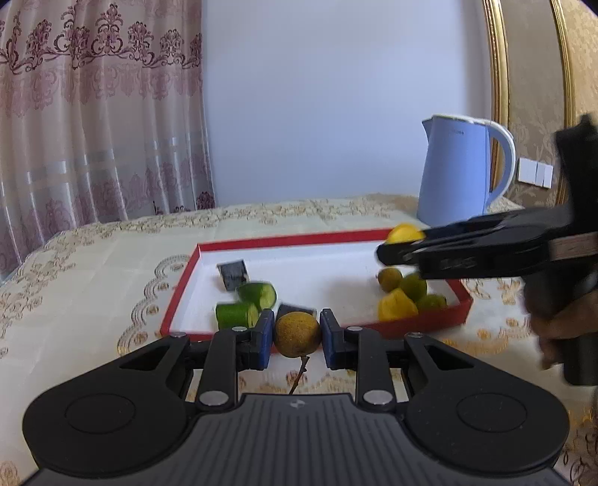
- can see the cream embroidered cloth: yep
- estimated depth of point <99, 71>: 0.608 metres
- the red tray at <426, 325> camera range: 0.248 metres
- point <158, 177> z distance from camera: 1.051 metres
